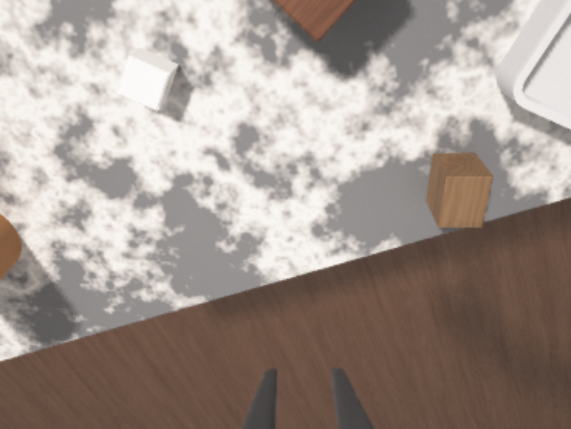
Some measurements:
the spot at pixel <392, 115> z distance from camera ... 33.6cm.
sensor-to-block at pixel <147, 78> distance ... 30.1cm.
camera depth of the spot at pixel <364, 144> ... 34.7cm.
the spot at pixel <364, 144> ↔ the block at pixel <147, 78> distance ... 15.2cm.
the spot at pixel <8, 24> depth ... 31.2cm.
